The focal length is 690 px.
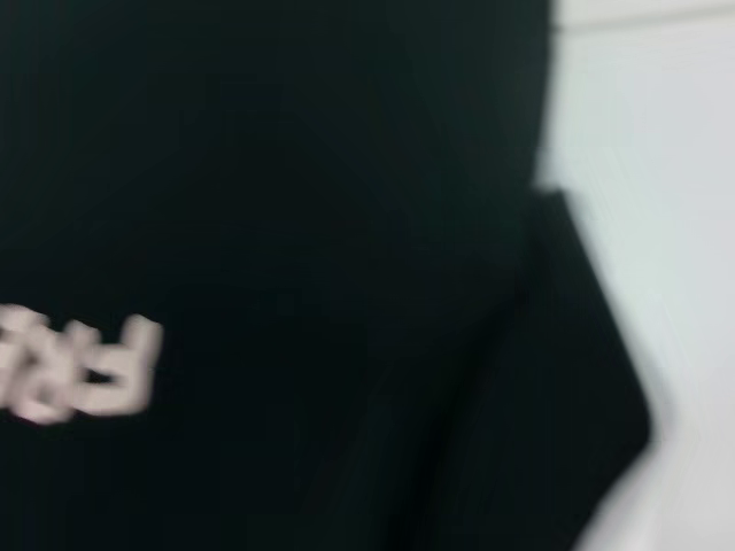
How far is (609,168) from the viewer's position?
31.9cm

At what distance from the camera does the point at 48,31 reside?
461 millimetres

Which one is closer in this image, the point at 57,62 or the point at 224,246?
the point at 224,246

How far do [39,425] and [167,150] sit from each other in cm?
15.7

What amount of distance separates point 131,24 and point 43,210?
0.135m

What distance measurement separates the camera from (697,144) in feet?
1.030

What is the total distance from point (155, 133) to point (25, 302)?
4.52 inches

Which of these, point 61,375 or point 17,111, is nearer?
point 61,375

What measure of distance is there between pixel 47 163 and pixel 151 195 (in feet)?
0.265

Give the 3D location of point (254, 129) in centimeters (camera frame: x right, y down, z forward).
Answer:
(-6.5, -8.0, 37.7)

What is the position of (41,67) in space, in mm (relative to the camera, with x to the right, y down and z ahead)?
(-212, -134, 448)

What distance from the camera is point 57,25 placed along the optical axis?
46.1 centimetres

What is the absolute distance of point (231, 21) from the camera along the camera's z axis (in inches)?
16.41

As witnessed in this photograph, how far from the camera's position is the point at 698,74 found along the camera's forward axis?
0.327m

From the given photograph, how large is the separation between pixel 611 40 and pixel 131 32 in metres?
0.286

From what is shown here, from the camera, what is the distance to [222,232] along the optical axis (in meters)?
0.353

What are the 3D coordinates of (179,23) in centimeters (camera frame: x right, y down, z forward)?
(-11.9, -15.5, 42.9)

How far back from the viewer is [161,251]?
0.358m

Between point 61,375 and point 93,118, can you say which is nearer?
point 61,375

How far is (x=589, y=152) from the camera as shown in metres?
0.325
